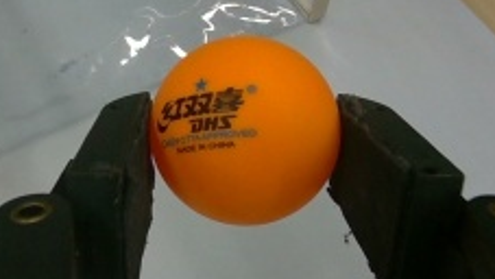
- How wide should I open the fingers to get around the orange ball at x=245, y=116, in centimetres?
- Around 3.1cm across.
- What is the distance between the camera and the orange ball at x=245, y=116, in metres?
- Maybe 0.069m.
